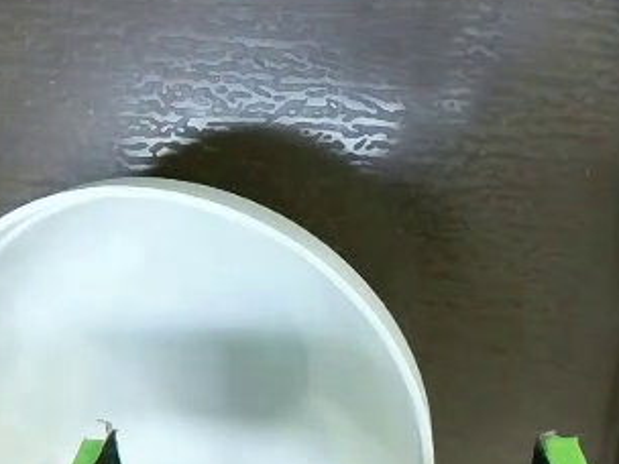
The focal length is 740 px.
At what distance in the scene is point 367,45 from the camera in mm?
169

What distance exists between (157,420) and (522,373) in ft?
0.315

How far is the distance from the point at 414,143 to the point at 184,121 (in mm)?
56

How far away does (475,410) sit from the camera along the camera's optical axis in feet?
0.625

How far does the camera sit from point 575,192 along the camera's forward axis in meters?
0.171

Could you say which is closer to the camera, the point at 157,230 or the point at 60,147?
the point at 157,230

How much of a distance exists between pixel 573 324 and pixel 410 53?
0.079m

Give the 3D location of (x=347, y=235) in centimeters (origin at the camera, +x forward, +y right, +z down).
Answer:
(18.2, 0.9, 0.1)

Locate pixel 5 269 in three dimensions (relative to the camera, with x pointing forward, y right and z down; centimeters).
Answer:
(14.5, -6.3, 0.8)

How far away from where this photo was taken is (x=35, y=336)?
157 millimetres

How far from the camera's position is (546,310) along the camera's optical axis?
18.0 centimetres

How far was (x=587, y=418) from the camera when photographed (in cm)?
18.7

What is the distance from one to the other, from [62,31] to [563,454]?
6.03 inches

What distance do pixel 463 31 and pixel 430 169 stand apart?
0.034m

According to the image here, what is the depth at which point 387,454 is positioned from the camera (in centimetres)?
16.0

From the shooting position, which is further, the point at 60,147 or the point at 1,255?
the point at 60,147

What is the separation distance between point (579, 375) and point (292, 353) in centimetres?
7.6

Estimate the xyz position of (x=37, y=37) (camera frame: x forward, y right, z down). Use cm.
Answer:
(18.1, -7.1, -5.1)

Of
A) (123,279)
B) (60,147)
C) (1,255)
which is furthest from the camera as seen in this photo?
(60,147)

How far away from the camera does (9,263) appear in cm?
14.5

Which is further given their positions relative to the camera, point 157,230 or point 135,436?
point 135,436

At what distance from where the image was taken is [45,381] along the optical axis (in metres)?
0.162

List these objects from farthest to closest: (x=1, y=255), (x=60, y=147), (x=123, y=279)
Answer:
(x=60, y=147) > (x=123, y=279) > (x=1, y=255)
